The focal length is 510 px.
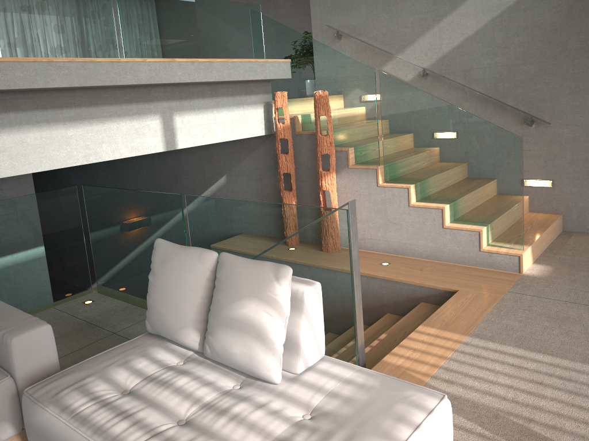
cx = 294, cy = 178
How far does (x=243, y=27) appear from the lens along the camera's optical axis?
503 centimetres

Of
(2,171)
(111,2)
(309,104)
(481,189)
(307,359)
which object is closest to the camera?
(307,359)

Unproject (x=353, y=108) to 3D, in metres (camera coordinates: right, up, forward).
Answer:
(0.58, 0.69, 5.01)

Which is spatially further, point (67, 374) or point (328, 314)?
point (328, 314)

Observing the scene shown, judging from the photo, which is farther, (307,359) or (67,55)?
(67,55)

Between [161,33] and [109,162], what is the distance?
405 centimetres

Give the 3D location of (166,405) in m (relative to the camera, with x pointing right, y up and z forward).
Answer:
(-0.52, -0.92, 2.05)

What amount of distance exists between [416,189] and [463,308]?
4.54 feet

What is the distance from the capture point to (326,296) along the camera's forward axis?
9.36ft

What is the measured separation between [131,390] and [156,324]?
16.9 inches

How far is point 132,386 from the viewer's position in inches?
88.3

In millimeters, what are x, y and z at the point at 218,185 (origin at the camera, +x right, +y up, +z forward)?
(-942, -91, 6328)

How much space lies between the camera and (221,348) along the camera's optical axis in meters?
2.28

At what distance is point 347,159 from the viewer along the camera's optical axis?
506 cm

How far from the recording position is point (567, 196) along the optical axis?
5153mm

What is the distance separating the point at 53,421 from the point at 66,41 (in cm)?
263

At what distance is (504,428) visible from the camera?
234 centimetres

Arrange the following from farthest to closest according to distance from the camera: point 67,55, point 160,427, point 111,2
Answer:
point 111,2 > point 67,55 > point 160,427

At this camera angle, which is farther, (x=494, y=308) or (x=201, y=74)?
(x=201, y=74)

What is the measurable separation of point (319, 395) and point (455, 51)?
179 inches

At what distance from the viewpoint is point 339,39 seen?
6.50m

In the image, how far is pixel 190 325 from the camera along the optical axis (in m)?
2.47

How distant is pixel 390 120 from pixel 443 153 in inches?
23.1
